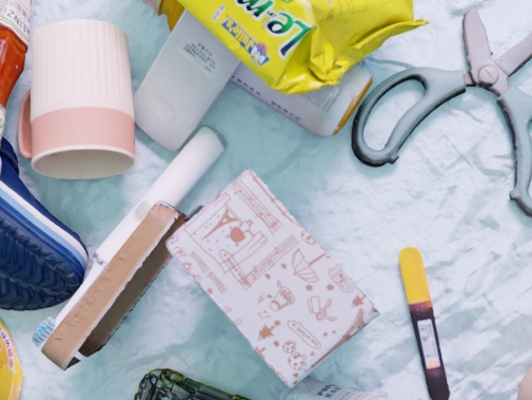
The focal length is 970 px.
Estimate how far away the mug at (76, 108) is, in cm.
77.5
